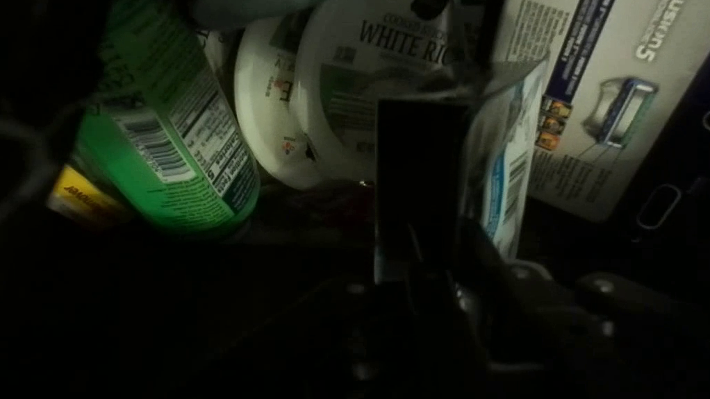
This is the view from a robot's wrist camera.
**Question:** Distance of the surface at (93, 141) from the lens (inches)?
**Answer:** Around 8.0 inches

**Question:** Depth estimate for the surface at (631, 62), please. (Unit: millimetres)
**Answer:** Around 220 millimetres

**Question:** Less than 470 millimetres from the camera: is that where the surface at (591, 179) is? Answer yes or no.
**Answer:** Yes

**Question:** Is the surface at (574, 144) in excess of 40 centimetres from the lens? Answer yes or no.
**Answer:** No

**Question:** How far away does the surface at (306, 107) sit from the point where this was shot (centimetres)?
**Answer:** Around 26.4 centimetres

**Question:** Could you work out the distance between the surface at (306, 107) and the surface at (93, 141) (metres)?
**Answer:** Around 0.103 metres

